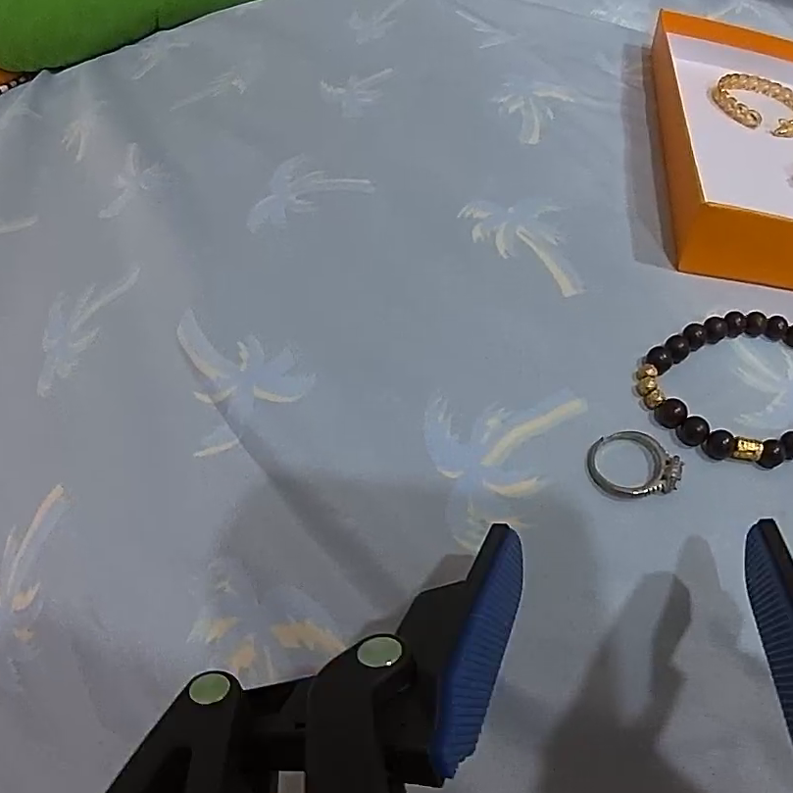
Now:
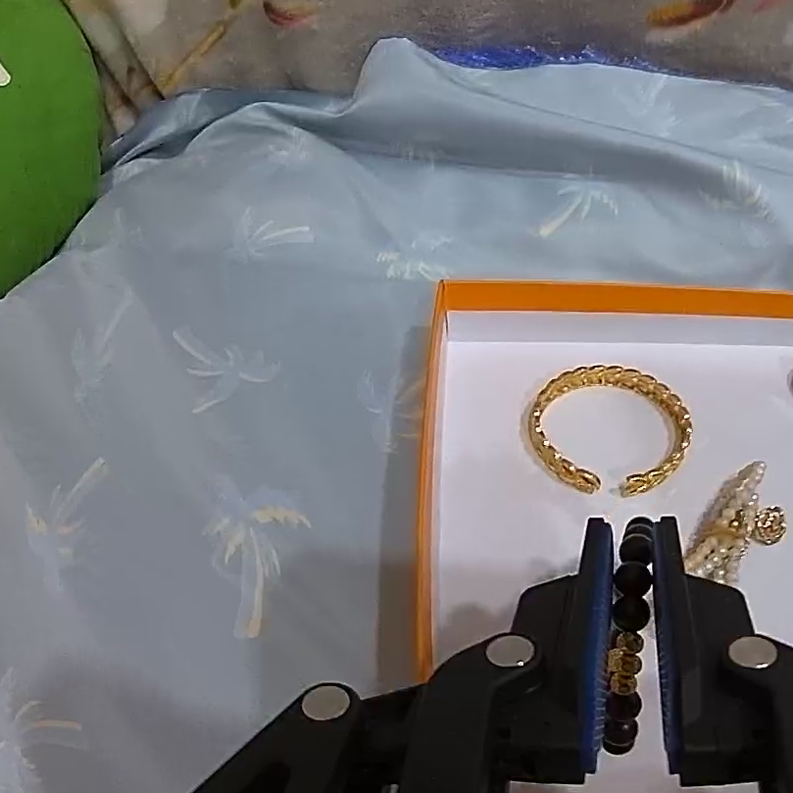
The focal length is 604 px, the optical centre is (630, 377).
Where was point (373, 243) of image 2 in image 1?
[589, 2]
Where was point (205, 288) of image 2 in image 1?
[468, 0]
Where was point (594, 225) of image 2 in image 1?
[744, 20]
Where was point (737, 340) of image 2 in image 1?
out of view
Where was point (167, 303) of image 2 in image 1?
[439, 2]
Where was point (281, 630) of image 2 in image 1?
[555, 142]
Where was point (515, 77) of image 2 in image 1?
out of view
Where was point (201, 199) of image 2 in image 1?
out of view
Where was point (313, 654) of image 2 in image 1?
[579, 153]
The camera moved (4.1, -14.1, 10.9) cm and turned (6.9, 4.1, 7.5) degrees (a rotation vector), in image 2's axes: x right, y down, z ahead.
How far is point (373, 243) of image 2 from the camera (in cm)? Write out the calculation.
In image 1: (589, 2)
Lens distortion: too large to triangulate
Estimated depth ≈ 27.4 cm
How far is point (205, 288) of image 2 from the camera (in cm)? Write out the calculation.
In image 1: (468, 0)
Lens distortion: too large to triangulate
Estimated depth ≈ 22.4 cm
